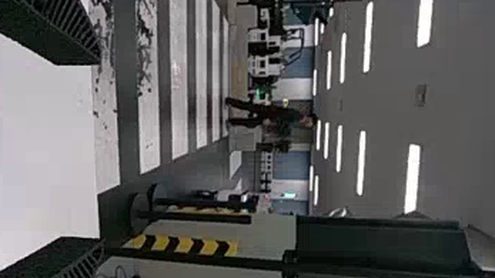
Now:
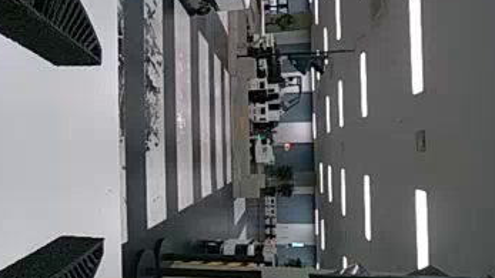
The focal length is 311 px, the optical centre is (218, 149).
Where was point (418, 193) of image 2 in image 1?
[412, 147]
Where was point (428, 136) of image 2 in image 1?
[429, 91]
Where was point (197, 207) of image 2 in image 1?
[192, 157]
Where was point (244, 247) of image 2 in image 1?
[238, 197]
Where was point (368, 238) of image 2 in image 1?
[359, 193]
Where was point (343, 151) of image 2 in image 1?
[341, 108]
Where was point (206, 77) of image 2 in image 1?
[203, 24]
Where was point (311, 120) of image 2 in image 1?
[312, 76]
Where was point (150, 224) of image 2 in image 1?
[143, 170]
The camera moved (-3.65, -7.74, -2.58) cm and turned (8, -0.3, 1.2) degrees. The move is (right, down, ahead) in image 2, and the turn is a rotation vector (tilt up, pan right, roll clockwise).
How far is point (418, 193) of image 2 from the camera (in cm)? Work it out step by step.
In image 1: (412, 147)
Lens distortion: small
Corrected for the turn = (412, 147) rotated by (-8, 0.3, -1.2) degrees = (416, 187)
Disparity in y = 187 - 193 = -6 px, too small to triangulate
Depth ~ 368.2 cm
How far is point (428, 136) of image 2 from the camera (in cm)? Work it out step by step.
In image 1: (429, 91)
Lens distortion: small
Corrected for the turn = (429, 91) rotated by (-8, 0.3, -1.2) degrees = (427, 131)
Disparity in y = 131 - 136 = -5 px, too small to triangulate
Depth ~ 347.1 cm
